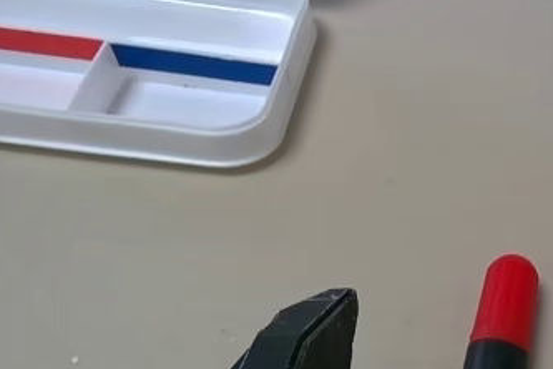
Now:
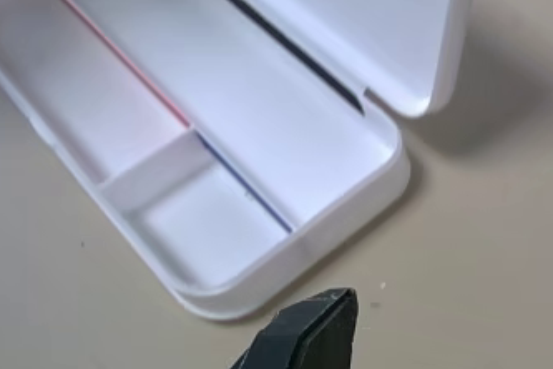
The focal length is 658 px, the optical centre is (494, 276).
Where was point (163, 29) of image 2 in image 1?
out of view
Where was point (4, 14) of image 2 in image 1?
out of view
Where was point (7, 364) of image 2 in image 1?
out of view
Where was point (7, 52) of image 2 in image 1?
out of view
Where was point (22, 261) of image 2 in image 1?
out of view
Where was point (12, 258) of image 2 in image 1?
out of view
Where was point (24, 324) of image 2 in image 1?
out of view
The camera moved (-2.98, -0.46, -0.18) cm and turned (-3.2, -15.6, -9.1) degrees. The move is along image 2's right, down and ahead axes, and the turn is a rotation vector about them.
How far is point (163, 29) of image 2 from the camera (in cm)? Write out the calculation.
Same point in image 1: out of view, so can't triangulate
Depth ≈ 25.3 cm
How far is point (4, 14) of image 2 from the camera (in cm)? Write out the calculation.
Same point in image 1: out of view, so can't triangulate
Depth ≈ 26.5 cm
